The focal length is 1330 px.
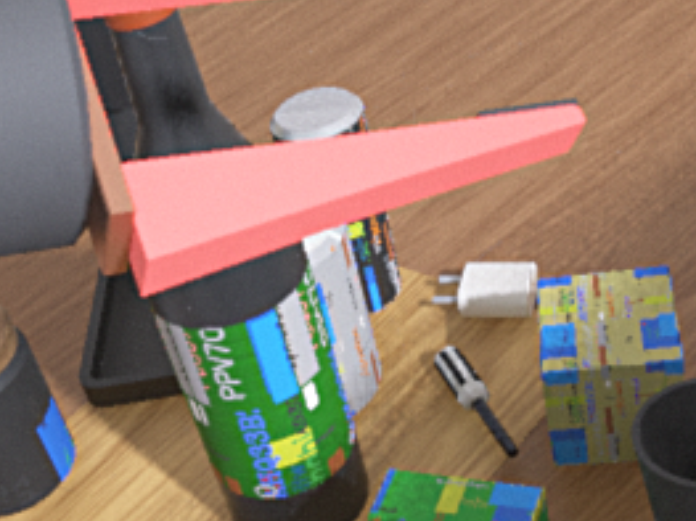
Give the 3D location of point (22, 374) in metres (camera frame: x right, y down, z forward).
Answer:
(-0.173, 0.060, 0.698)

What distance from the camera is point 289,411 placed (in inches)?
24.30

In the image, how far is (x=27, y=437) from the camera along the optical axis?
70.7 cm

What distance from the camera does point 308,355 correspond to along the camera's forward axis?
0.612 m

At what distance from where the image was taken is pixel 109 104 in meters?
0.909

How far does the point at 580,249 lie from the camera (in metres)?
0.822

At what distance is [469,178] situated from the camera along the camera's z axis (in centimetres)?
32.3

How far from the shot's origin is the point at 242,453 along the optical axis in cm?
63.0

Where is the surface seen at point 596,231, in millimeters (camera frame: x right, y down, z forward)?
(152, -17, 833)

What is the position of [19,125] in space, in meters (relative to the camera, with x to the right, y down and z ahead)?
(-0.066, -0.027, 0.269)

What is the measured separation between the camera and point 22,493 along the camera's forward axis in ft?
2.357

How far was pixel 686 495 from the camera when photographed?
559 millimetres
